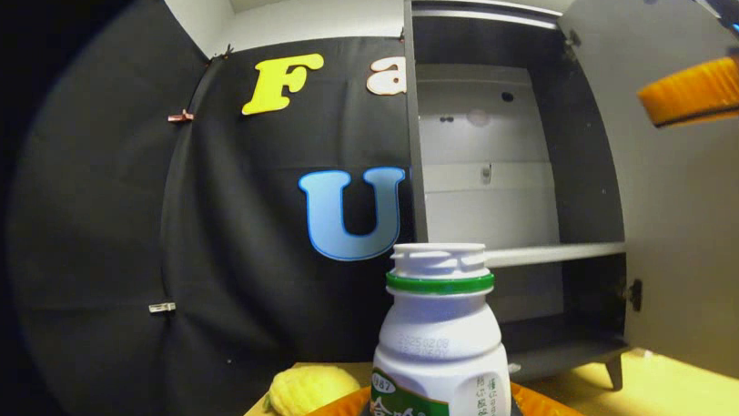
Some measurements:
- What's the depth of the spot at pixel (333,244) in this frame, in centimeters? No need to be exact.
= 86
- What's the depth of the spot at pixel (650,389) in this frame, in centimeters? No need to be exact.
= 25
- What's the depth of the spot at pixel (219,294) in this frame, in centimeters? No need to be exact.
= 86
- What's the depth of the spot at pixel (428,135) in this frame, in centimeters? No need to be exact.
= 71
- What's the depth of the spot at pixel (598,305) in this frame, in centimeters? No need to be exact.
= 42
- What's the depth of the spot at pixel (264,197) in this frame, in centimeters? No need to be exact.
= 91
